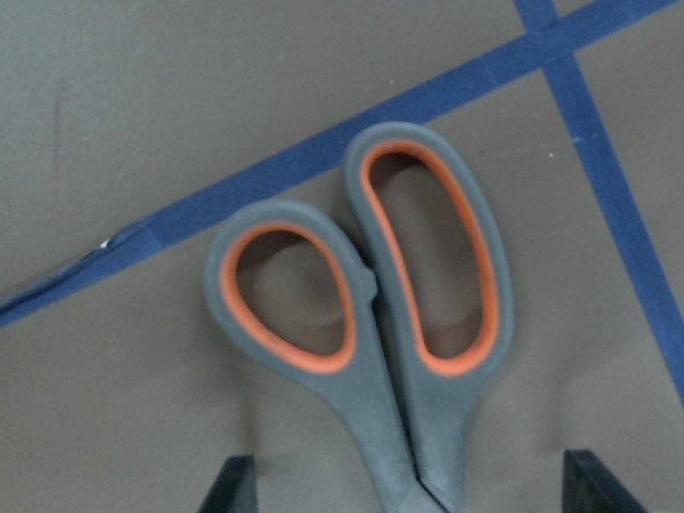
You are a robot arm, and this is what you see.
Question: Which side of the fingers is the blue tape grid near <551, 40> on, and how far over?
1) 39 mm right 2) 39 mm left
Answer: 1)

